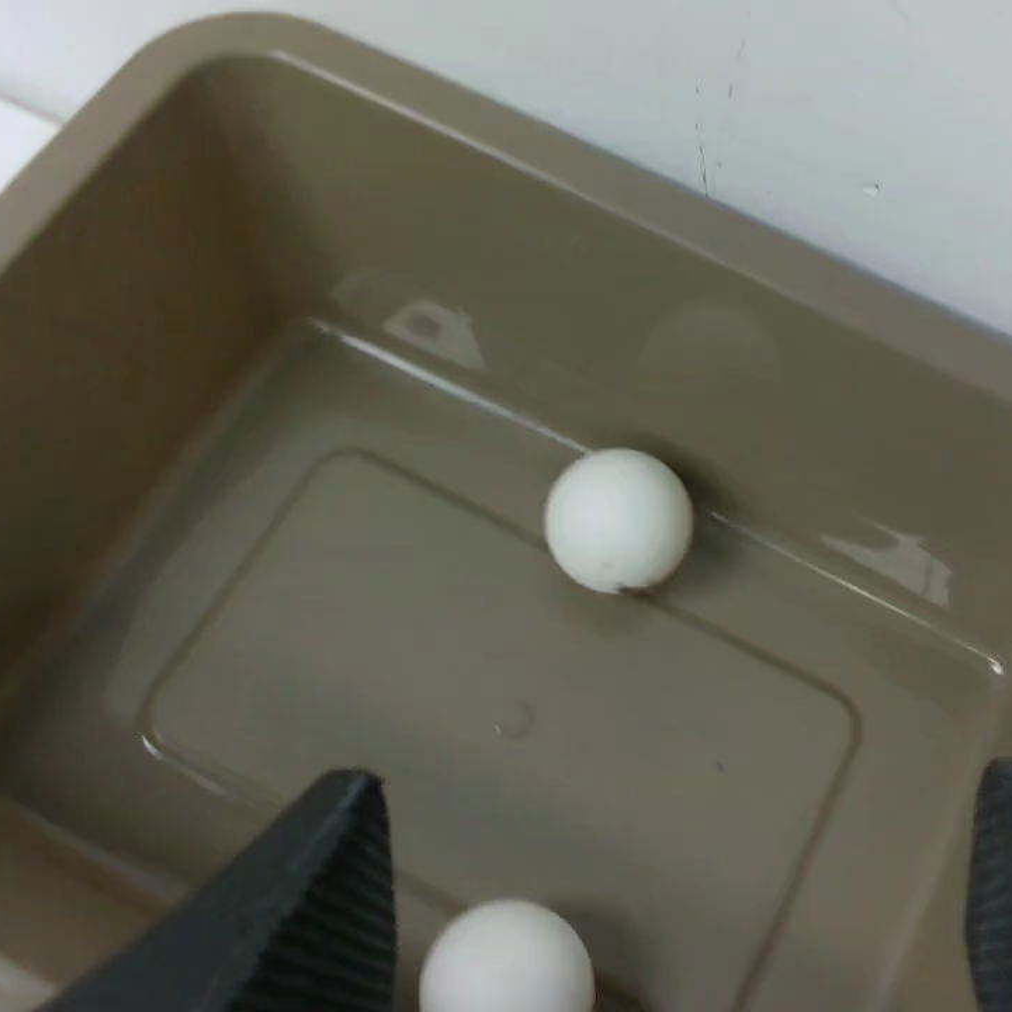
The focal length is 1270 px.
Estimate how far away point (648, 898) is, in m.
0.333
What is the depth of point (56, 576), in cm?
34.4
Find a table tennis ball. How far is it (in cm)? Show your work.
Pixel: (619, 501)
Edge pixels: (544, 520), (692, 520)
Size in pixels = 692 - 544 = 148 px
Actual size: about 4.0 cm
Depth = focal length * actual size / size in pixels = 1270 * 4.0 / 148 = 34.3 cm
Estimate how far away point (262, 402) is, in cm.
38.0
